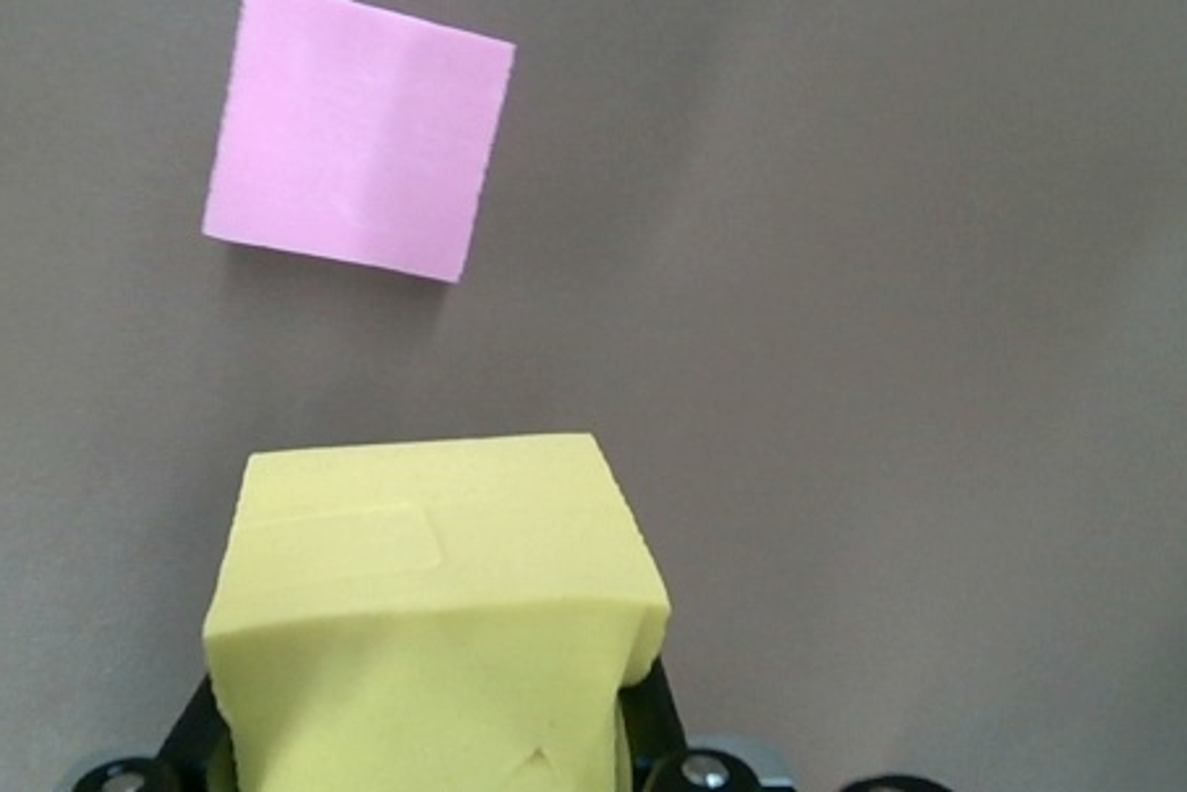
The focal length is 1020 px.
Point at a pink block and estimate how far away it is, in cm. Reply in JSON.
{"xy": [362, 111], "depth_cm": 23.1}
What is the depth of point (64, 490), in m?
0.297
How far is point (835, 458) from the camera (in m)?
0.341
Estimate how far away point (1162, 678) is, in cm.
38.9
